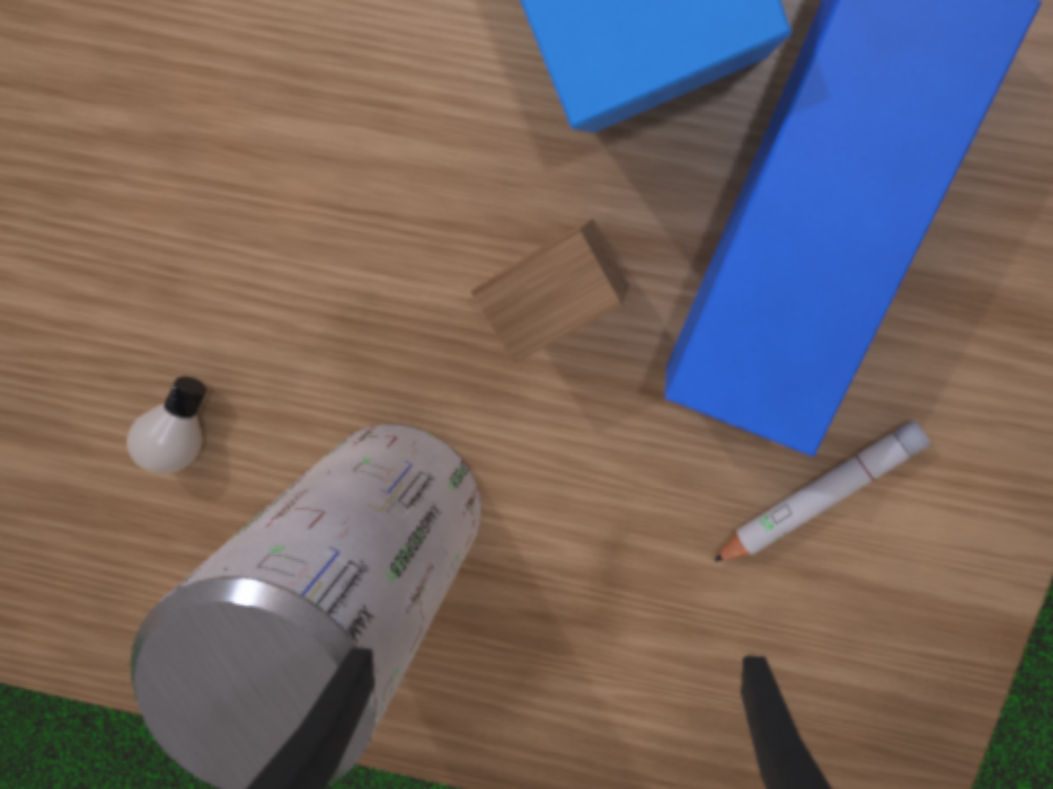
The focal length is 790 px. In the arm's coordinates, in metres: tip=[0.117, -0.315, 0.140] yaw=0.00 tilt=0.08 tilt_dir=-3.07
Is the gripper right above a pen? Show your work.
Pen: at (827, 491)
Where the gripper would land: (612, 431)
Gap right in the picture ≈ 0.080 m
Gap up in the picture ≈ -0.015 m
Picture right, in the arm's axes = (cos(yaw), sin(yaw)) = (cos(0.00), sin(0.00)) = (1.000, 0.000)
Picture up, in the arm's axes = (-sin(yaw), cos(yaw)) = (0.000, 1.000)
Move = gap right × picture right + gap up × picture up = 0.080 × (1.000, 0.000) + (-0.015) × (0.000, 1.000) = (0.080, -0.015) m
Goal = tip + move = (0.117, -0.315) + (0.080, -0.015) = (0.197, -0.330) m
Length of the move = √(0.080² + (-0.015)²) = 0.081 m
Lined up (within 0.02 m)? 0.081 ≥ 0.02, so no
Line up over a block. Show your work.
Block: at (553, 291)
Where the gripper would land: (612, 431)
Gap right in the picture ≈ -0.016 m
Gap up in the picture ≈ 0.061 m
Picture right, in the arm's axes = (cos(yaw), sin(yaw)) = (cos(0.00), sin(0.00)) = (1.000, 0.000)
Picture up, in the arm's axes = (-sin(yaw), cos(yaw)) = (0.000, 1.000)
Move = gap right × picture right + gap up × picture up = -0.016 × (1.000, 0.000) + 0.061 × (0.000, 1.000) = (-0.016, 0.061) m
Goal = tip + move = (0.117, -0.315) + (-0.016, 0.061) = (0.101, -0.254) m
Length of the move = √((-0.016)² + 0.061²) = 0.063 m
Lined up before the move (within 0.02 m)? 0.063 ≥ 0.02, so no
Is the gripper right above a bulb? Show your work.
Bulb: at (168, 430)
Where the gripper would land: (612, 431)
Gap right in the picture ≈ -0.165 m
Gap up in the picture ≈ 0.000 m
Picture right, in the arm's axes = (cos(yaw), sin(yaw)) = (cos(0.00), sin(0.00)) = (1.000, 0.000)
Picture up, in the arm's axes = (-sin(yaw), cos(yaw)) = (0.000, 1.000)
Move = gap right × picture right + gap up × picture up = -0.165 × (1.000, 0.000) + 0.000 × (0.000, 1.000) = (-0.165, 0.000) m
Goal = tip + move = (0.117, -0.315) + (-0.165, 0.000) = (-0.048, -0.315) m
Length of the move = √((-0.165)² + 0.000²) = 0.165 m
Lined up (within 0.02 m)? 0.165 ≥ 0.02, so no
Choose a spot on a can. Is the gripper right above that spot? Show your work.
Can: at (305, 604)
Where the gripper would land: (612, 431)
Gap right in the picture ≈ -0.066 m
Gap up in the picture ≈ -0.005 m
Picture right, in the arm's axes = (cos(yaw), sin(yaw)) = (cos(0.00), sin(0.00)) = (1.000, 0.000)
Picture up, in the arm's axes = (-sin(yaw), cos(yaw)) = (0.000, 1.000)
Move = gap right × picture right + gap up × picture up = -0.066 × (1.000, 0.000) + (-0.005) × (0.000, 1.000) = (-0.066, -0.005) m
Goal = tip + move = (0.117, -0.315) + (-0.066, -0.005) = (0.051, -0.320) m
Length of the move = √((-0.066)² + (-0.005)²) = 0.066 m
Lined up (within 0.02 m)? 0.066 ≥ 0.02, so no
